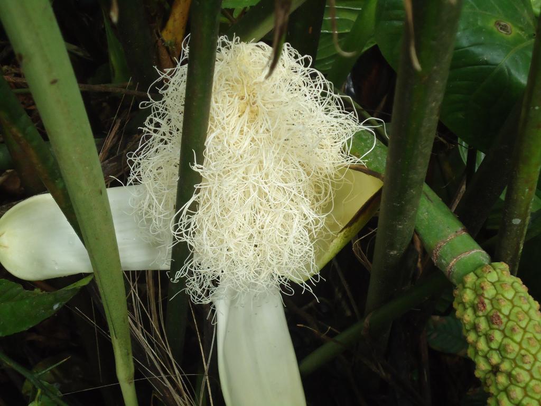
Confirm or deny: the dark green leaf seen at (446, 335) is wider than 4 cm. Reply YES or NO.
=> NO
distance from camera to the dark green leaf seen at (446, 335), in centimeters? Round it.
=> The camera is separated from the dark green leaf seen at (446, 335) by 43 cm.
